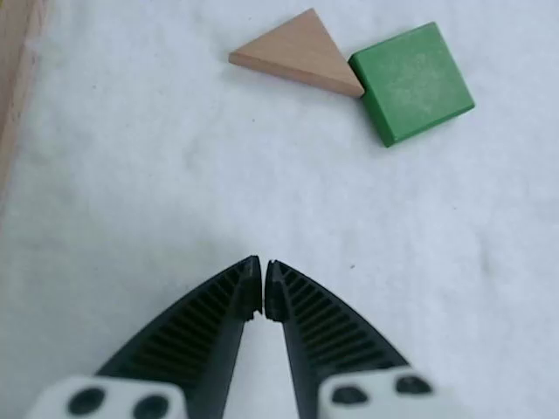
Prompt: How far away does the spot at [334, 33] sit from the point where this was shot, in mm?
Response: Somewhere near 144mm.

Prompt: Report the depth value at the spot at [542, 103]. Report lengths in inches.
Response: Depth: 6.1in.

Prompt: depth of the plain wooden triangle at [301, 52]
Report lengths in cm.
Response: Approximately 13.6cm.

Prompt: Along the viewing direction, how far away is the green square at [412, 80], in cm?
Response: That's 14.0cm.

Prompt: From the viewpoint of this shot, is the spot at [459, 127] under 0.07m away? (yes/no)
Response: no

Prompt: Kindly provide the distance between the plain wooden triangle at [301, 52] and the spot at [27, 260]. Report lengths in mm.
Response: Looks like 113mm.

